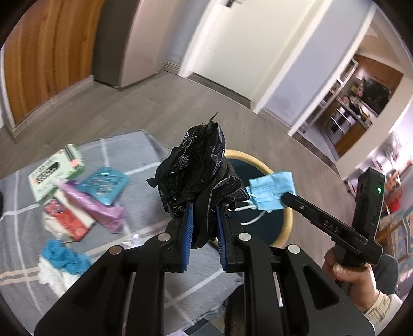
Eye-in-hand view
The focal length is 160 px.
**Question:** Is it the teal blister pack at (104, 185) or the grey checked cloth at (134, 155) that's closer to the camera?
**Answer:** The teal blister pack.

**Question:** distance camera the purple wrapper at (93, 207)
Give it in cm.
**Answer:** 17.4 cm.

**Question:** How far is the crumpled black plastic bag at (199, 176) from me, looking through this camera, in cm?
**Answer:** 12.0 cm.

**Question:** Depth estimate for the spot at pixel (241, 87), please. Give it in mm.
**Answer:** 1453 mm.

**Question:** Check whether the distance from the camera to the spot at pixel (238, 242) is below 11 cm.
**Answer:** Yes.

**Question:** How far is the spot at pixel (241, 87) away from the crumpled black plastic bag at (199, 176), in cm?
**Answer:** 162.2 cm.

